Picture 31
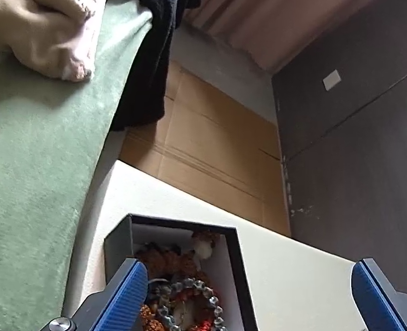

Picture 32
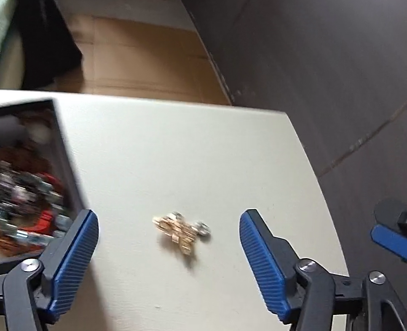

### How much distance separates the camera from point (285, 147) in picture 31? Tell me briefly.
1.343 m or so.

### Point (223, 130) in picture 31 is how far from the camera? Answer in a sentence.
The depth is 1.189 m.

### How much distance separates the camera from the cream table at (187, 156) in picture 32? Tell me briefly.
Approximately 0.269 m.

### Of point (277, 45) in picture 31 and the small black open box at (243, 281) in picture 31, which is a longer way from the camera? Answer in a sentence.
Point (277, 45) in picture 31, it's more distant.

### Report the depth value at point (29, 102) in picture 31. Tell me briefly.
0.265 m, roughly.

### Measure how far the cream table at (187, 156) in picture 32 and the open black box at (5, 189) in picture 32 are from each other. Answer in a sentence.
It's about 0.176 m.

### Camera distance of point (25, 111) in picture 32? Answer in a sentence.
That's 0.157 m.

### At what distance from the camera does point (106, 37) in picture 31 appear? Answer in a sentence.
The camera is 0.389 m from point (106, 37) in picture 31.

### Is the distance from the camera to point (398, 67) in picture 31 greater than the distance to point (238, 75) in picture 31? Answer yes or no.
no

